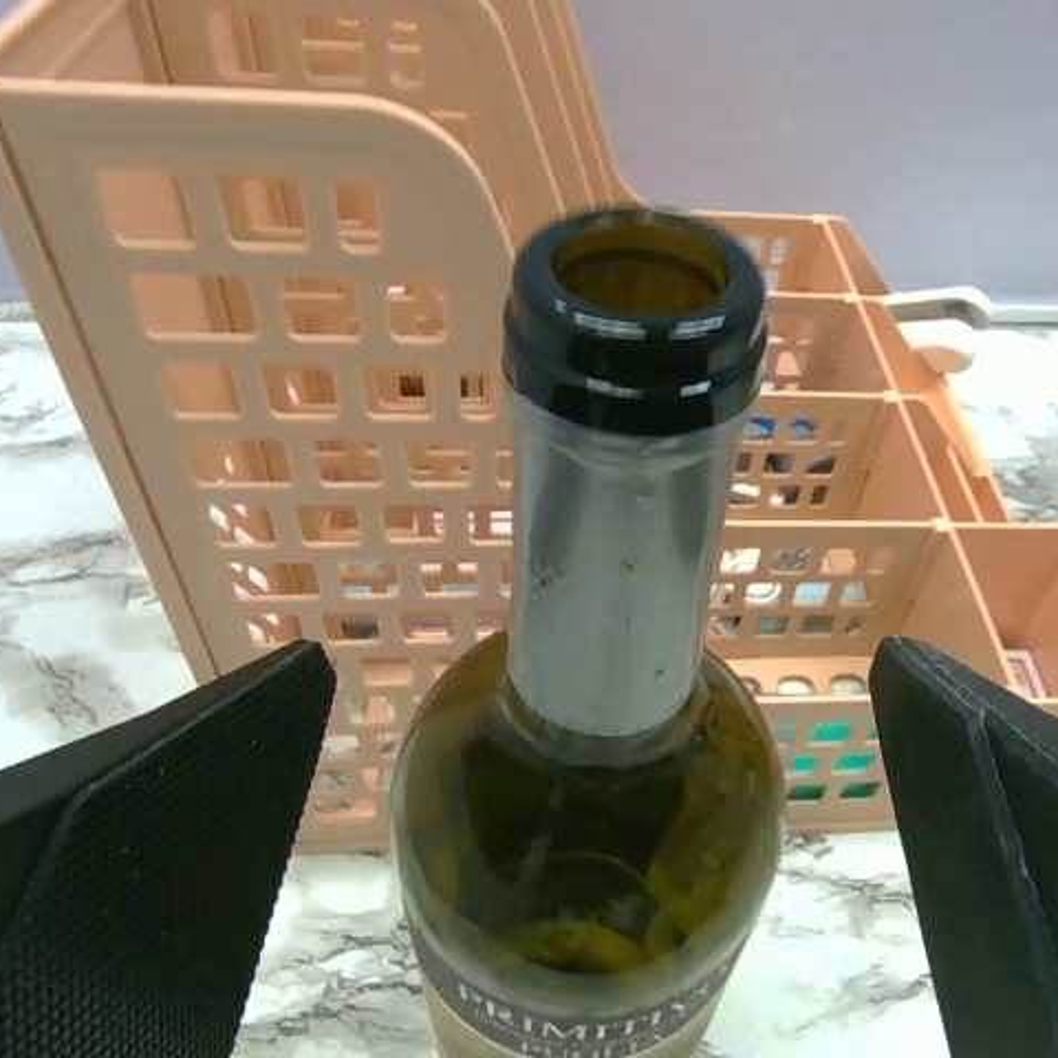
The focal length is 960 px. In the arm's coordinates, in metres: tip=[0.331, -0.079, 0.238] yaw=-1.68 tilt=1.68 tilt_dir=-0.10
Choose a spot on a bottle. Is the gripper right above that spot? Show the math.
Bottle: pixel (616, 505)
Where the gripper would land: (599, 661)
Gap right in the picture ≈ 0.000 m
Gap up in the picture ≈ -0.015 m, ignoring height (the point only appears above the landing spot because of the viewpoint)
Picture right, in the arm's axes = (cos(yaw), sin(yaw)) = (cos(-1.68), sin(-1.68)) = (-0.109, -0.994)
Picture up, in the arm's axes = (-sin(yaw), cos(yaw)) = (0.994, -0.109)
Move = gap right × picture right + gap up × picture up = 0.000 × (-0.109, -0.994) + (-0.015) × (0.994, -0.109) = (-0.015, 0.002) m
Target = tip + move = (0.331, -0.079) + (-0.015, 0.002) = (0.316, -0.077) m
Length of the move = √((-0.015)² + 0.002²) = 0.015 m
Lined up (within 0.02 m)? 0.015 < 0.02, so yes
